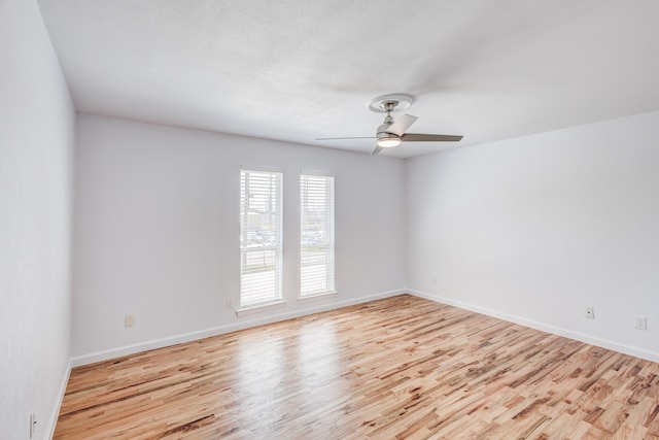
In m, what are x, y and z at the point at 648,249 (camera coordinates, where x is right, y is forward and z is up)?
(3.21, 3.09, -0.30)

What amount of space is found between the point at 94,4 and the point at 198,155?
7.14 ft

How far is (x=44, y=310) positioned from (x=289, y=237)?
2.72m

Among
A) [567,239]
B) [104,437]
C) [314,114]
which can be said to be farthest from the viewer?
[567,239]

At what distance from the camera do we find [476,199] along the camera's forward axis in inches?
181

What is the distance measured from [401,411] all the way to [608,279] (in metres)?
2.84

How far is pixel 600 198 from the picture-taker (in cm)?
339

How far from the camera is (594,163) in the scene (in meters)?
3.43

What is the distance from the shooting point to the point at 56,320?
2.21 metres

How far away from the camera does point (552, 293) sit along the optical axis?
149 inches

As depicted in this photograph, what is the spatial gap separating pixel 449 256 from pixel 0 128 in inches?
198

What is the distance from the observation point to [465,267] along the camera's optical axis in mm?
4723

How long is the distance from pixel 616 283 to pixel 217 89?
14.5ft

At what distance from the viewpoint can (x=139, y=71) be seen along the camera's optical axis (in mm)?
2182

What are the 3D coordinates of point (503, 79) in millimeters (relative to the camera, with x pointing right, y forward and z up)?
(1315, 2324, 1061)

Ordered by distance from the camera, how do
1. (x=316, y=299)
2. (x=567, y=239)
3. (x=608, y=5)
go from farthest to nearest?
(x=316, y=299) → (x=567, y=239) → (x=608, y=5)

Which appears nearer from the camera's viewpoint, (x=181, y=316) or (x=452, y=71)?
(x=452, y=71)

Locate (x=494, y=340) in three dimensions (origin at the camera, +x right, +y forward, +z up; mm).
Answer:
(1904, 3533, -1388)

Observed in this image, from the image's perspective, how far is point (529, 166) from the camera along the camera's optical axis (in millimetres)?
3969

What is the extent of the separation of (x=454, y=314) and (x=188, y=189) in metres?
3.95

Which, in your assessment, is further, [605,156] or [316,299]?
[316,299]

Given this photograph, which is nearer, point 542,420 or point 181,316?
point 542,420

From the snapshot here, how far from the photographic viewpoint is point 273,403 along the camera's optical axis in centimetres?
237
